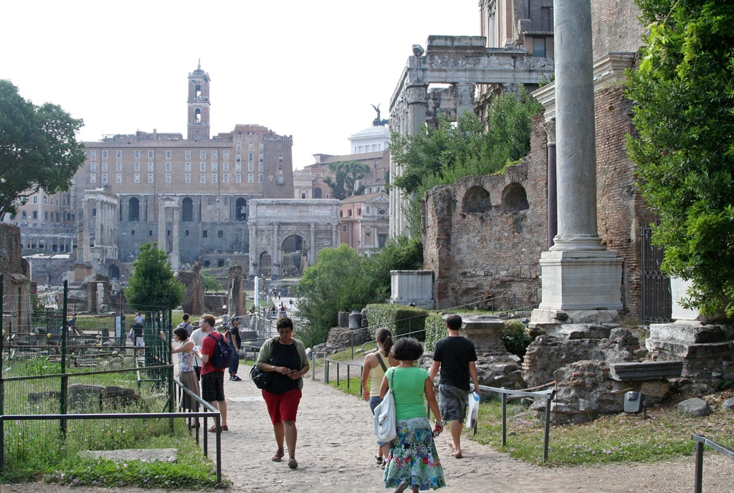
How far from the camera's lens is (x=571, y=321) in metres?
11.0

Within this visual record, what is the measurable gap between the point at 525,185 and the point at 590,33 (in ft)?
25.5

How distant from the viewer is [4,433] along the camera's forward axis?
6.79 m

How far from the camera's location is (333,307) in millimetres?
25031

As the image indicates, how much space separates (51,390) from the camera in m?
8.68

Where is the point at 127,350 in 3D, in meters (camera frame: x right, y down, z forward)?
(-4.96, 2.16, 17.66)

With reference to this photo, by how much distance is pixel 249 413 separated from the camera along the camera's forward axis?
1098 centimetres

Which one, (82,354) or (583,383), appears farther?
(82,354)

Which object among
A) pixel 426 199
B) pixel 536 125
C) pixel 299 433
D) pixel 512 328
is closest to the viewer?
pixel 299 433

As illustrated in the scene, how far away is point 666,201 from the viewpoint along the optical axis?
24.2ft

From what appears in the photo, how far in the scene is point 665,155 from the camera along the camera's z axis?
7688 millimetres

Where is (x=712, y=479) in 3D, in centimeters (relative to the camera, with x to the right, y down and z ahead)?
(243, 164, 598)

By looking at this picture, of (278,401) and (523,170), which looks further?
(523,170)

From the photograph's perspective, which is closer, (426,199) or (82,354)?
(82,354)

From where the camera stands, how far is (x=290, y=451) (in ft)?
22.9

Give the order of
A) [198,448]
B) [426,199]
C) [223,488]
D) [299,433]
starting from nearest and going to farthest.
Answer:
[223,488] → [198,448] → [299,433] → [426,199]

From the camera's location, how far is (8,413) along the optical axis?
7977 millimetres

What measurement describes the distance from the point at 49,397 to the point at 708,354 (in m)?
6.60

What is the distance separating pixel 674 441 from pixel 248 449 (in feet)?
12.4

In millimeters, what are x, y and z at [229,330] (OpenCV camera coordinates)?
(-2491, 1528, 15445)

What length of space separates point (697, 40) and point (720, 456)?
132 inches

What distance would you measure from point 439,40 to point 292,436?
88.8 ft

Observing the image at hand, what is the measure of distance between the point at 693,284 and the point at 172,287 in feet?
115
